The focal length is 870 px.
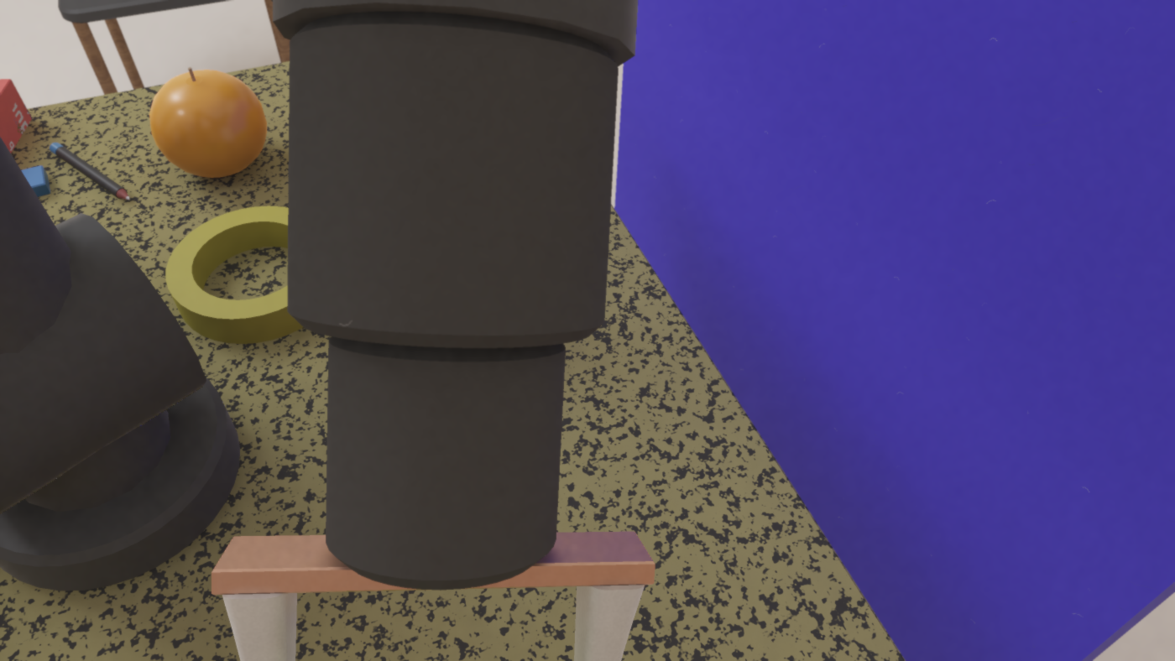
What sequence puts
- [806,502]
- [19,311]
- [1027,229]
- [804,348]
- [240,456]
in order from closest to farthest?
[19,311] < [1027,229] < [240,456] < [804,348] < [806,502]

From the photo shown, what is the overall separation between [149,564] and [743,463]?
1.072ft

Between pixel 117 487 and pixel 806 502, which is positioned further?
pixel 806 502

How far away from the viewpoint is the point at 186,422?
47.9cm

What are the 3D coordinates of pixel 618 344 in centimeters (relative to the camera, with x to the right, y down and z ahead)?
(2.1, 0.9, 57.0)

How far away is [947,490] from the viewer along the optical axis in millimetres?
605

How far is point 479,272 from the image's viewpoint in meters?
0.169

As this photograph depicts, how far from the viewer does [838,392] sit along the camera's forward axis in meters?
0.707

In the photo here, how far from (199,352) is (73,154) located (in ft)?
0.800

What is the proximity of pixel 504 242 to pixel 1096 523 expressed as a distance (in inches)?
17.83

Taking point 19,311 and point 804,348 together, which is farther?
point 804,348

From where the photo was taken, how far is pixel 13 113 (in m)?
0.692

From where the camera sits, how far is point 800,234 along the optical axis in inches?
27.41

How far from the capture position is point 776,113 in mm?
681

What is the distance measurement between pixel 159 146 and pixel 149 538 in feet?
1.065

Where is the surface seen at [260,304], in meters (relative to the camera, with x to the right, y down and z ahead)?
(-0.208, -0.016, 0.554)

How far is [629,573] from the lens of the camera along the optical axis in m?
0.210

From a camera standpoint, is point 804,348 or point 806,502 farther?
point 806,502

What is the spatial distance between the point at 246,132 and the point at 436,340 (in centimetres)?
53.9

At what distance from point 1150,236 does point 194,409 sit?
496 millimetres

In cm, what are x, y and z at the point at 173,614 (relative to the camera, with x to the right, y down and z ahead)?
(-21.1, 14.5, 44.3)

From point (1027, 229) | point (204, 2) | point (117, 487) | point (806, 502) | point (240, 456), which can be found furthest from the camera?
point (204, 2)

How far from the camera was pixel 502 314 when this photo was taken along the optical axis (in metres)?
0.172
